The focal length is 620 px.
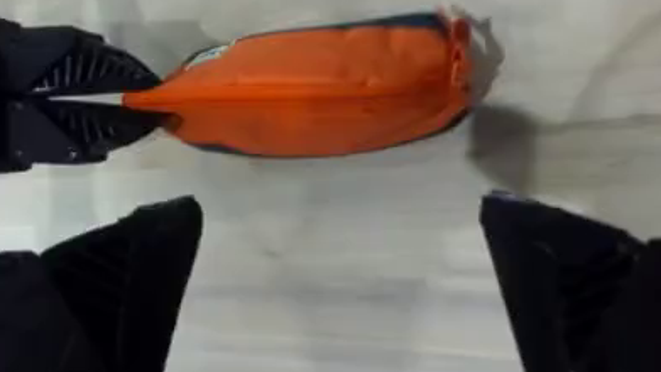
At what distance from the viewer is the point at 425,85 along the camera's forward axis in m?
0.333

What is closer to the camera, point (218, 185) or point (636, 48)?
point (636, 48)

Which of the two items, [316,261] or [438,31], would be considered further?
[316,261]

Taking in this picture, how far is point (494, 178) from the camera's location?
0.389 m

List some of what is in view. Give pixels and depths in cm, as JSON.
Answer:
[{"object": "bag", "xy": [315, 85], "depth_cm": 33.7}]

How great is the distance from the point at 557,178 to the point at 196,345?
0.332 metres

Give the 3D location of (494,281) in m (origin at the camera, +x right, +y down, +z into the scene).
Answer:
(0.106, 0.062, 0.401)

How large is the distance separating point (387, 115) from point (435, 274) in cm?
13.5

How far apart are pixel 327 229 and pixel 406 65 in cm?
16.0

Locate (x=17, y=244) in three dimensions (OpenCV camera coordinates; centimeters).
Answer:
(-31.5, 5.9, 62.8)

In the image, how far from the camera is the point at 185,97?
14.57 inches

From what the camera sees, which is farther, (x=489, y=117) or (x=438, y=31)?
(x=489, y=117)

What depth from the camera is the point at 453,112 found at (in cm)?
36.0

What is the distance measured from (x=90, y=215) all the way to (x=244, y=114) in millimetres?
275

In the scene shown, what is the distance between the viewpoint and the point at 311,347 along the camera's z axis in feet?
1.575

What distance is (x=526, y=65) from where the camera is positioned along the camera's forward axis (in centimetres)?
36.8

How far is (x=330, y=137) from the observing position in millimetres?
367

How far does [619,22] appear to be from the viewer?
341 mm
